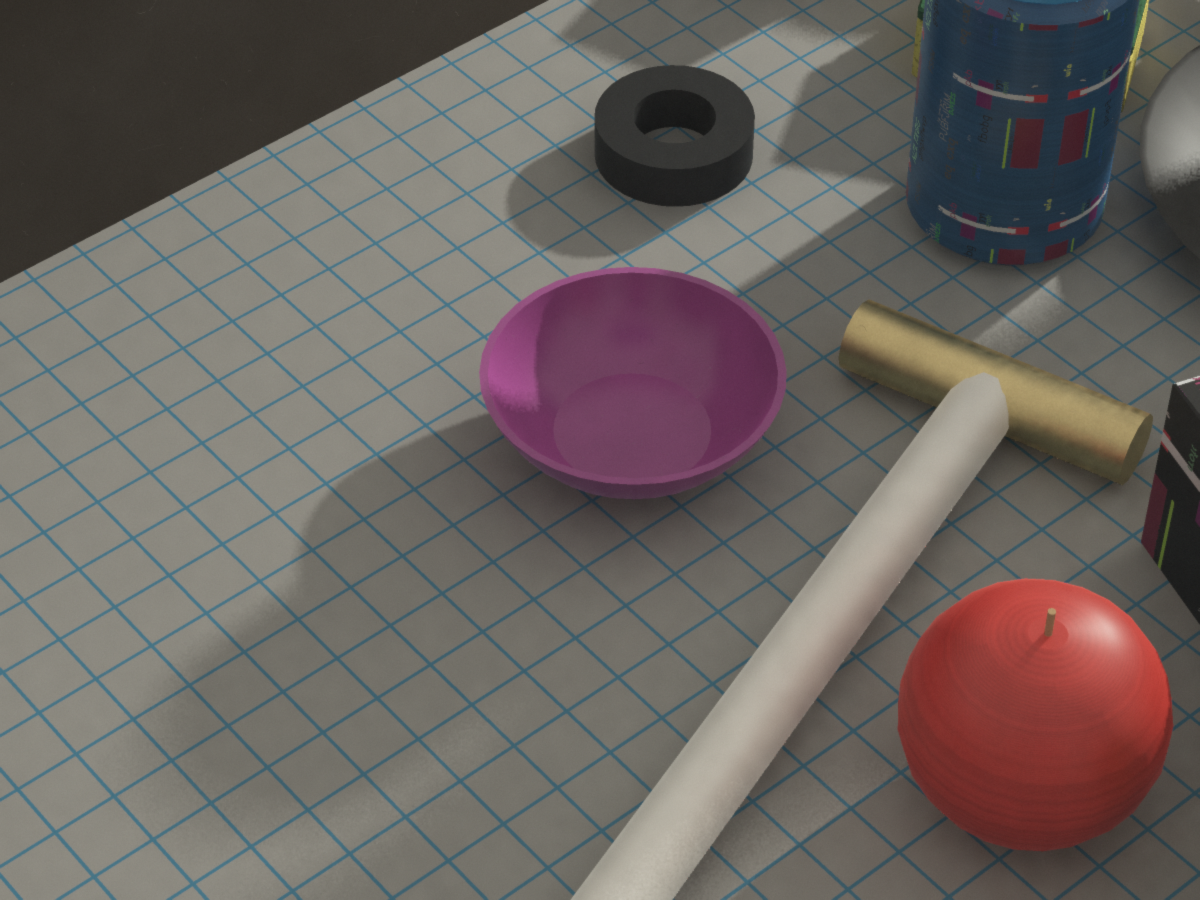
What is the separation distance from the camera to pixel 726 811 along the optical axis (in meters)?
0.909

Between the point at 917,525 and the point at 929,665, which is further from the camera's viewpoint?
the point at 917,525

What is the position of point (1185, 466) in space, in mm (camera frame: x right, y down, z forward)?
(191, 5, 958)

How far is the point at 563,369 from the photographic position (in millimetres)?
1052

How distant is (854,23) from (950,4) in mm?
177

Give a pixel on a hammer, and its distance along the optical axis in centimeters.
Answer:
(862, 571), 96.5 centimeters

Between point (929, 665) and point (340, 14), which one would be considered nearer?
point (929, 665)

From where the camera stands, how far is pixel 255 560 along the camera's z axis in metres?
1.002

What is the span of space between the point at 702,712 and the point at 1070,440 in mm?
168

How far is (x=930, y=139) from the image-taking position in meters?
1.077

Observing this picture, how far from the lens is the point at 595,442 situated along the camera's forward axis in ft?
3.393

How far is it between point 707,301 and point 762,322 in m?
0.025

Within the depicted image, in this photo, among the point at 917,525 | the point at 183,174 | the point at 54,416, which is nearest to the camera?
the point at 917,525

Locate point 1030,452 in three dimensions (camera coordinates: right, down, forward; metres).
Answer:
(0.152, 0.001, 1.037)

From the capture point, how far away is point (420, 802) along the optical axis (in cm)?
93.1

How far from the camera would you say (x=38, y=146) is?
49.46 inches

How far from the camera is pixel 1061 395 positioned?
3.343 ft

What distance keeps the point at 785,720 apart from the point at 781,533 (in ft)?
0.323
